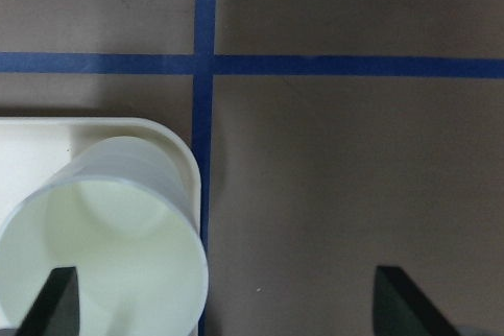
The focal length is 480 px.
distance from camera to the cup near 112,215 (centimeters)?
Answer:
25.5
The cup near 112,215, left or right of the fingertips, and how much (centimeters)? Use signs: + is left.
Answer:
+5.5
